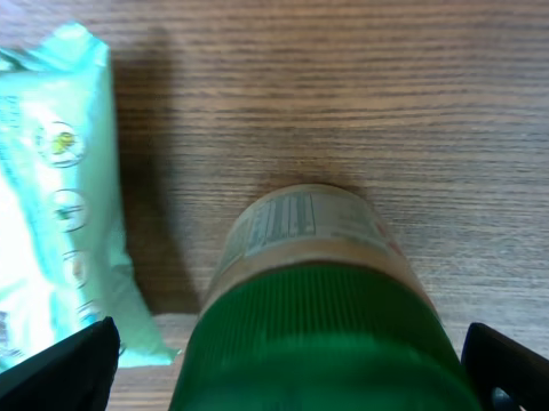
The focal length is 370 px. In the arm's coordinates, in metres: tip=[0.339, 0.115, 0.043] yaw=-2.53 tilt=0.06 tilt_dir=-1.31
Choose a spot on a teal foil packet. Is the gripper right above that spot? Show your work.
Teal foil packet: at (28, 240)
Spot straight below the gripper: (287, 239)
Offset right in the picture ~ -0.083 m
Offset up in the picture ~ 0.013 m
Picture right, in the arm's axes = (cos(yaw), sin(yaw)) = (cos(-2.53), sin(-2.53)) = (-0.819, -0.574)
Picture up, in the arm's axes = (-sin(yaw), cos(yaw)) = (0.574, -0.819)
Move = offset right * picture right + offset up * picture up = -0.083 * (-0.819, -0.574) + 0.013 * (0.574, -0.819) = (0.075, 0.037) m
Goal = tip + move = (0.339, 0.115) + (0.075, 0.037) = (0.414, 0.152) m
Length of the move = sqrt(0.075**2 + 0.037**2) = 0.084 m
Lined up (within 0.02 m)? 0.084 >= 0.02, so no
